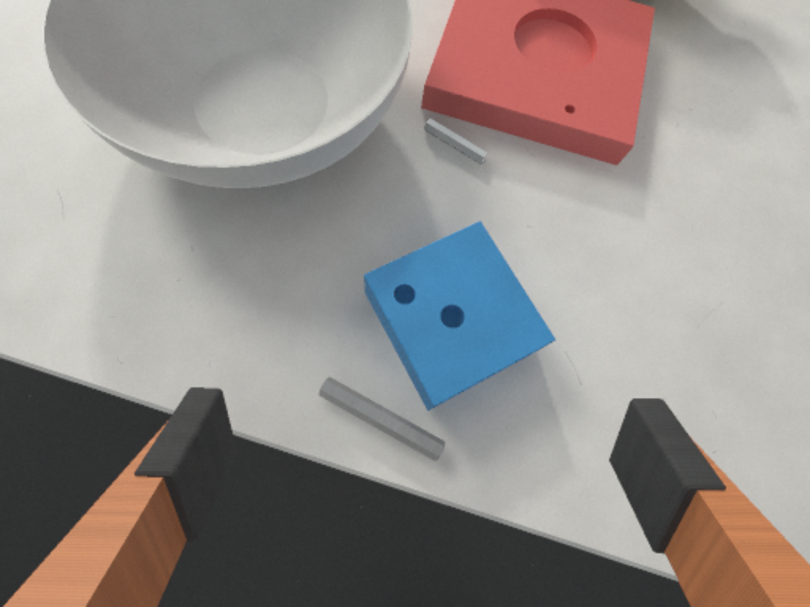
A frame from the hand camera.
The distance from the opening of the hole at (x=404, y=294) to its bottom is 1 cm.
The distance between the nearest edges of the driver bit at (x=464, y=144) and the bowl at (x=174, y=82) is 3 cm.
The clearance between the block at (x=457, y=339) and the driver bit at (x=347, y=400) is 1 cm.
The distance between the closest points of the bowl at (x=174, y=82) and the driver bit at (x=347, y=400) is 9 cm.
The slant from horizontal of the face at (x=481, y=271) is 0°.
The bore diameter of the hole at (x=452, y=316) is 1 cm.
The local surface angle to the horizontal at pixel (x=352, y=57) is 34°.
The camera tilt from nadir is 18°.
